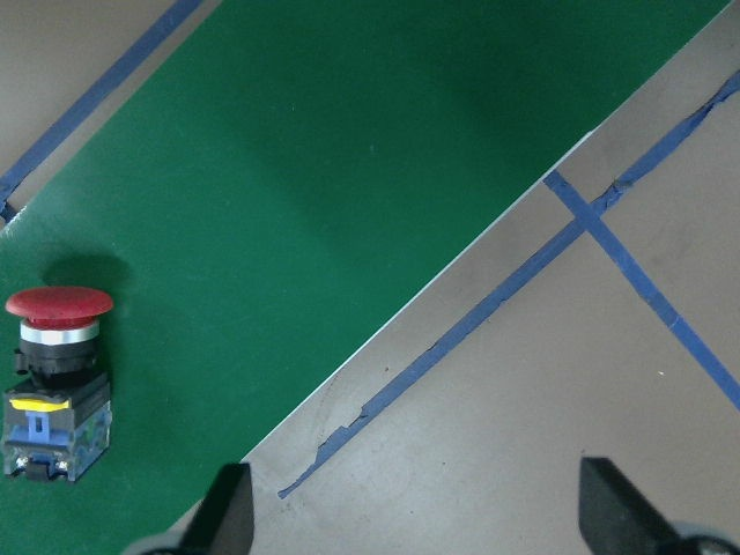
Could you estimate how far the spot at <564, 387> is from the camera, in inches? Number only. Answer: 12.7
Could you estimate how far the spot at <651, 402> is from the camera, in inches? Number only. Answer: 12.8
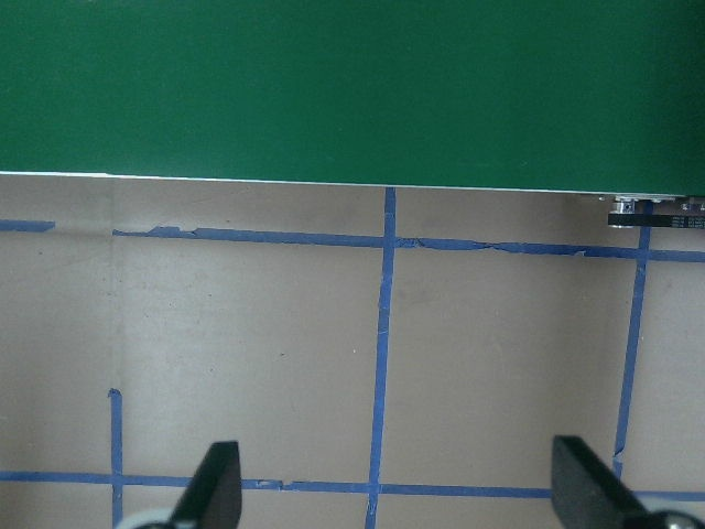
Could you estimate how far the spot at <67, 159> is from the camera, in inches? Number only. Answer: 14.9
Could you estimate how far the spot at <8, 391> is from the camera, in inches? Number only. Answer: 18.5
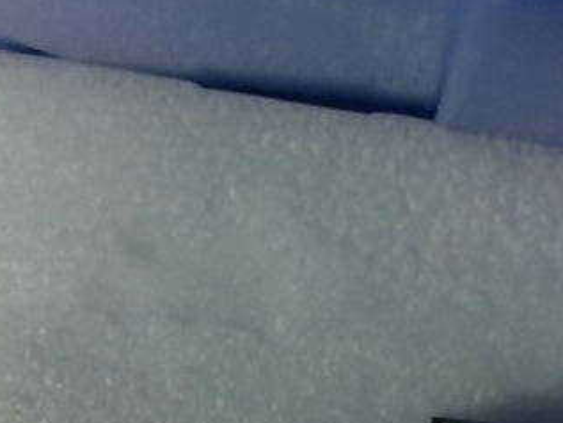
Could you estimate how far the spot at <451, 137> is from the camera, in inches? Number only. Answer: 6.0
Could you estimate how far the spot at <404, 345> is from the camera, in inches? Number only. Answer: 6.1
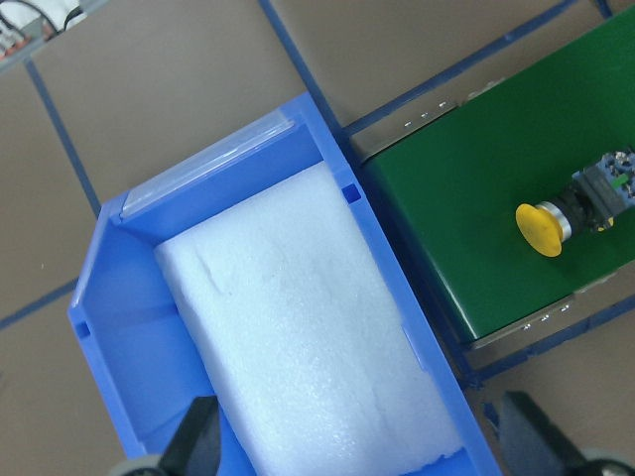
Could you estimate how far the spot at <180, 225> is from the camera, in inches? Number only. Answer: 15.7
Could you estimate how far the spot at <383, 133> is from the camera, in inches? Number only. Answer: 16.2
